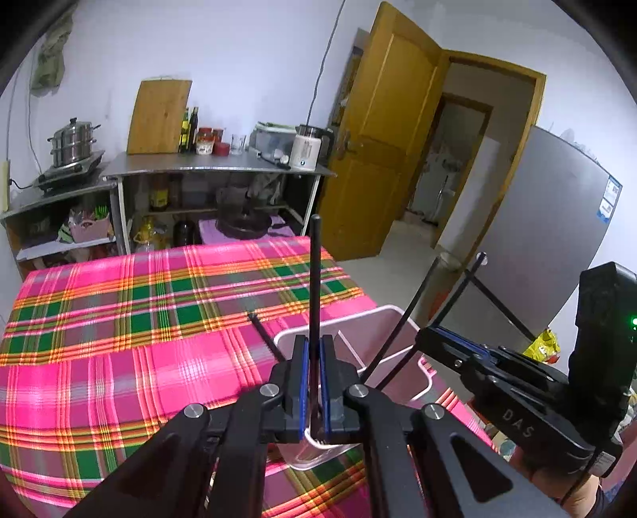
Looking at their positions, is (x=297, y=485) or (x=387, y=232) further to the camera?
(x=387, y=232)

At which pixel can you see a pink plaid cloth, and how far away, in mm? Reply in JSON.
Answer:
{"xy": [124, 336], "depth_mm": 269}

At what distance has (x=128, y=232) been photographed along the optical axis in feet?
3.104

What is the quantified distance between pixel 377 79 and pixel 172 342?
5.218 ft

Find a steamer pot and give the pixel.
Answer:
(73, 139)

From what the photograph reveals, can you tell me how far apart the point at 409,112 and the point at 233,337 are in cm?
176.8

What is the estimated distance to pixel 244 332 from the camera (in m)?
0.348

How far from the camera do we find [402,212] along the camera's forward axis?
322.5 cm

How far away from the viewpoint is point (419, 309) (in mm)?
1730

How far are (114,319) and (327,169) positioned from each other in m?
1.294

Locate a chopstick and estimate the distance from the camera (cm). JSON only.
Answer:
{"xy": [315, 279], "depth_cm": 10.3}

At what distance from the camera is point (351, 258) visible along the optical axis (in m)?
2.028

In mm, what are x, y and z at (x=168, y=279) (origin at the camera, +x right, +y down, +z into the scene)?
(-269, 1, 388)

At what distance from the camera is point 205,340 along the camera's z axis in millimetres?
317

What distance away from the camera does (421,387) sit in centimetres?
23.0

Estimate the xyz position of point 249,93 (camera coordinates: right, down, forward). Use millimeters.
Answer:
(-400, -1109, 1120)

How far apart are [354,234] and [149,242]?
143.8 centimetres

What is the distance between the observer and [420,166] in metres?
2.909

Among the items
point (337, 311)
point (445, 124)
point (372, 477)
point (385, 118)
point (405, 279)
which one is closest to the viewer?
point (372, 477)

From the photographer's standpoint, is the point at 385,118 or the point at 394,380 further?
the point at 385,118
